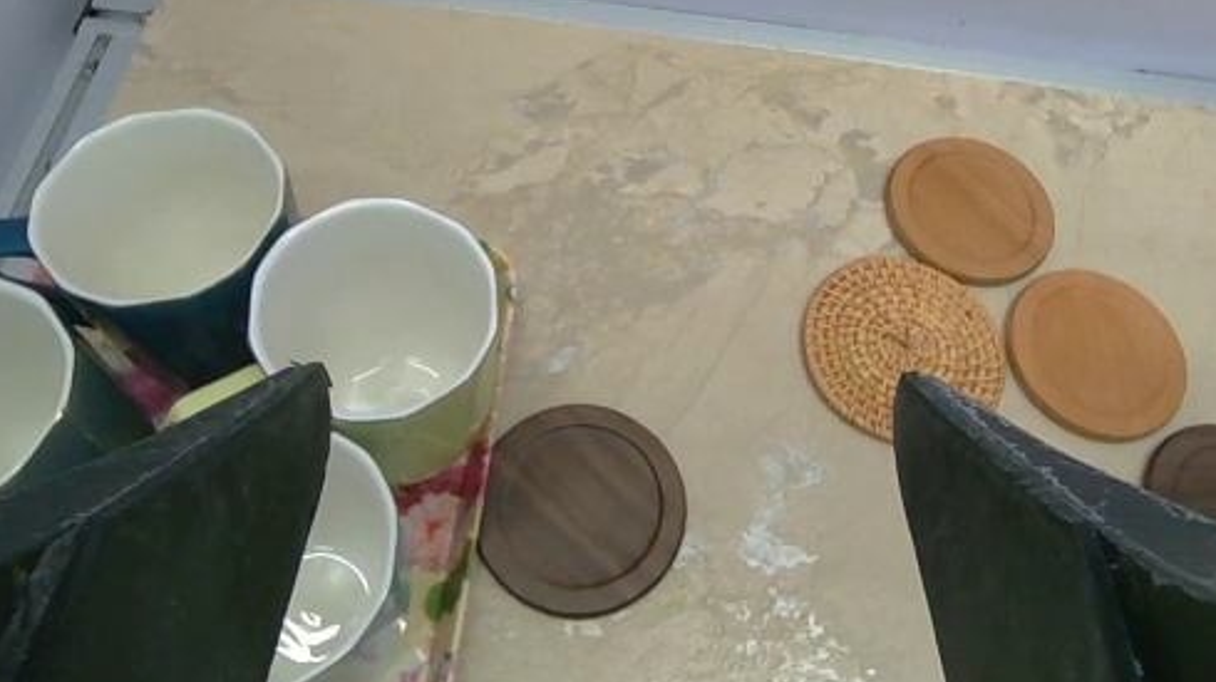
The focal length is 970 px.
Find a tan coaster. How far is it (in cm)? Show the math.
Position in the image: (971, 209)
Edge pixels: (894, 168), (1049, 251)
Span in pixels = √((1049 - 894)² + (251 - 168)²) = 176 px
Real span ≈ 9.1 cm
Distance = focal length · real span / span in pixels = 970 · 9.1 / 176 = 50.2 cm
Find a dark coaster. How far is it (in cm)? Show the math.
Position in the image: (584, 514)
Edge pixels: (570, 617), (600, 408)
Span in pixels = √((600 - 570)² + (617 - 408)²) = 211 px
Real span ≈ 8.8 cm
Distance = focal length · real span / span in pixels = 970 · 8.8 / 211 = 40.5 cm
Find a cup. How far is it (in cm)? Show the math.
Position in the image: (155, 221)
Edge pixels: (91, 320), (186, 110)
Span in pixels = √((186 - 91)² + (320 - 110)²) = 230 px
Real span ≈ 8.2 cm
Distance = focal length · real span / span in pixels = 970 · 8.2 / 230 = 34.6 cm
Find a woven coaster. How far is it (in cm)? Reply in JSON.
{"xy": [887, 316], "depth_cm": 47.2}
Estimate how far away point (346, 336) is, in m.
0.39
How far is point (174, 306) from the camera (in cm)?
32.2
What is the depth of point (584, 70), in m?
0.54
